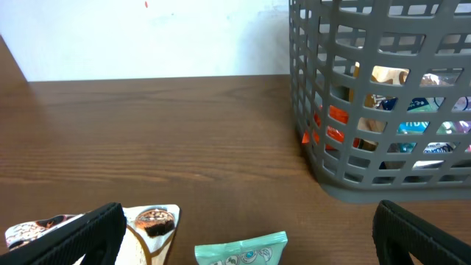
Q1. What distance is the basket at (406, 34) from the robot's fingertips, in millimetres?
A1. I'd put it at 158 millimetres.

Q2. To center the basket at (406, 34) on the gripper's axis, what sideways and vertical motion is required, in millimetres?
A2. Shift 110 millimetres to the right and 62 millimetres up.

